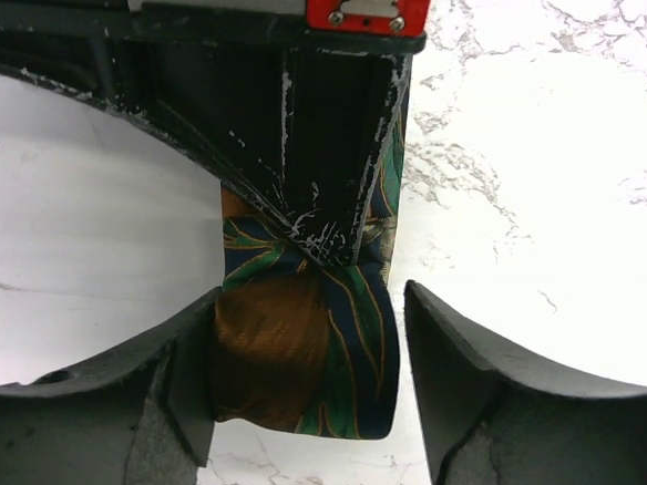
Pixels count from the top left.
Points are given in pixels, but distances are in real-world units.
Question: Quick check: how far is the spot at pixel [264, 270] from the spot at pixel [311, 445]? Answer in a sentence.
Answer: The Euclidean distance from the spot at pixel [264, 270] to the spot at pixel [311, 445] measures 9.0 cm.

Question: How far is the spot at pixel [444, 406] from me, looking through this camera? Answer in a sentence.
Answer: The spot at pixel [444, 406] has a depth from the camera of 10.3 cm.

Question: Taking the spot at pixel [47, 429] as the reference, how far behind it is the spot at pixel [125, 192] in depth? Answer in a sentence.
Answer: How much farther the spot at pixel [125, 192] is than the spot at pixel [47, 429] from the camera: 11.0 cm.

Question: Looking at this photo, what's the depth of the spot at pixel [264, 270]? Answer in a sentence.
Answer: The depth of the spot at pixel [264, 270] is 13.7 cm.

